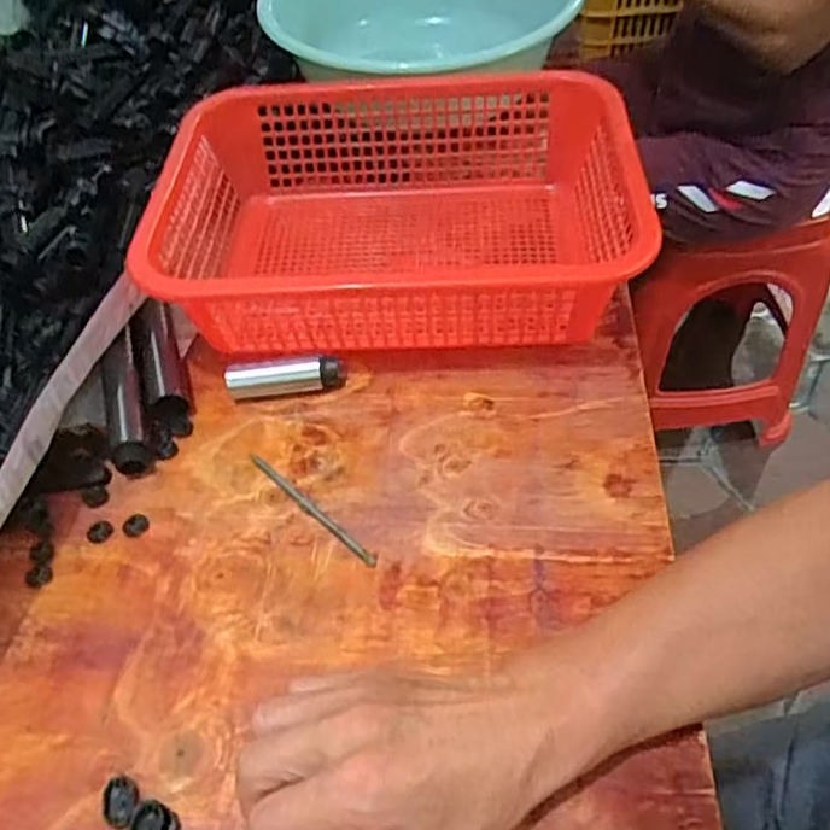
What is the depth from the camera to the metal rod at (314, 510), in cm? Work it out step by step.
Edge pixels: (250, 455), (375, 565)
Real span across the line of sight ≈ 10.2 cm
Span in pixels = √((375 - 250)² + (565 - 455)²) = 167 px
Focal length ≈ 750 px
Depth = focal length · real span / span in pixels = 750 · 10.2 / 167 = 45.8 cm
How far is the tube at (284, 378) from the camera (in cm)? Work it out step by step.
Edge pixels: (224, 383), (343, 370)
Real span across the line of sight ≈ 8.3 cm
Span in pixels = √((343 - 224)² + (383 - 370)²) = 120 px
Depth = focal length · real span / span in pixels = 750 · 8.3 / 120 = 51.9 cm
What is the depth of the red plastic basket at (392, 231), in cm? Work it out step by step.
Edge pixels: (127, 251), (661, 231)
Real span across the line of sight ≈ 39.8 cm
Span in pixels = √((661 - 127)² + (251 - 231)²) = 534 px
Depth = focal length · real span / span in pixels = 750 · 39.8 / 534 = 55.9 cm
